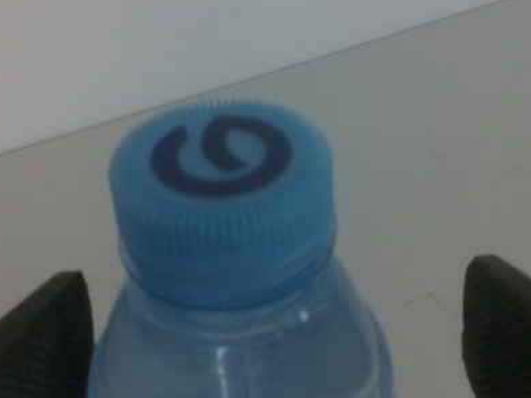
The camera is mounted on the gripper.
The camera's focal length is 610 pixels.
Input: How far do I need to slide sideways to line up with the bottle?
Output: left by 0.5 in
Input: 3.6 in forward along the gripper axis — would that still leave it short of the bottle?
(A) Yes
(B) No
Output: (A) Yes
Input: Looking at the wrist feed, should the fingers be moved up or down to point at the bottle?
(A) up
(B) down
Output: (B) down
